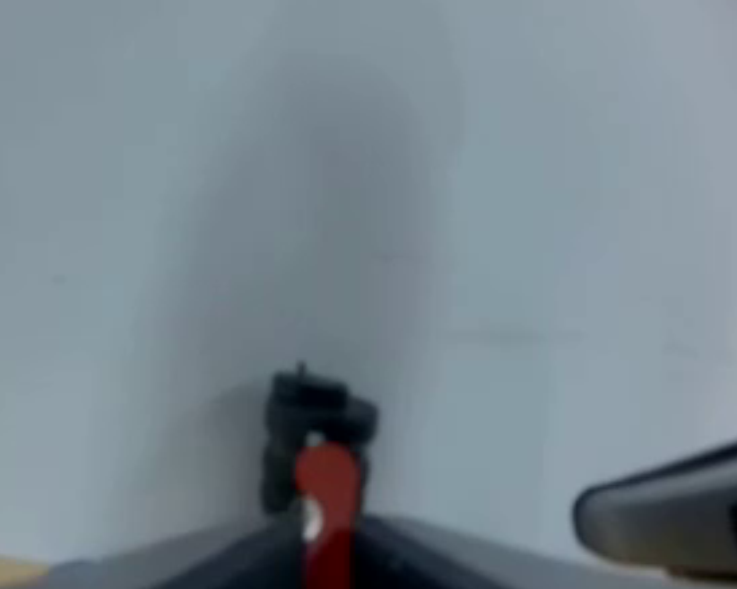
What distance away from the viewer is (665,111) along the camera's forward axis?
1.975ft

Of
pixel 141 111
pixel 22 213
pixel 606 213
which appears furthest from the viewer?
pixel 606 213

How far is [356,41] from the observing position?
36.8 centimetres

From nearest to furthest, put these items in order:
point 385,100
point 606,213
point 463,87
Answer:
point 385,100
point 463,87
point 606,213

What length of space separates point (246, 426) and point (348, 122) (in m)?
0.29

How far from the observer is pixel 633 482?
0.394 feet

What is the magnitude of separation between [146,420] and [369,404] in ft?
0.59

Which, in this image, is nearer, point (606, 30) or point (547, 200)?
point (547, 200)

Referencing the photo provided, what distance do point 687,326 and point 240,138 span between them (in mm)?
722

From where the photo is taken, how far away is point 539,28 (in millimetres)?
478

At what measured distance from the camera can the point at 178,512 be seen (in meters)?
0.29

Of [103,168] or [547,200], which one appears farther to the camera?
[547,200]

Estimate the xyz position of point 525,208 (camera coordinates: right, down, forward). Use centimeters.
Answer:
(17.7, -9.7, 44.5)

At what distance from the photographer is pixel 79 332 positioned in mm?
266

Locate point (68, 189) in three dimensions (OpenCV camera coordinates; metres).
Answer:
(-0.233, -0.086, 0.265)

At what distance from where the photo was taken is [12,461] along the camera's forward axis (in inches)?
9.35

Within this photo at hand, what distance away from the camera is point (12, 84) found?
0.797ft

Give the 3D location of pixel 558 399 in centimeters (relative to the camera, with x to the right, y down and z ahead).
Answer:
(22.9, 12.3, 46.1)

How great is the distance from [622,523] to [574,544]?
50.4cm

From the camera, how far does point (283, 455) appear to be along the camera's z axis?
0.26 meters

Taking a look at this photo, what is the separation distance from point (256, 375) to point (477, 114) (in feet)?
1.16

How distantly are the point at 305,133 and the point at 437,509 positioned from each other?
390mm

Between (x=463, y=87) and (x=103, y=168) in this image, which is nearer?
(x=103, y=168)
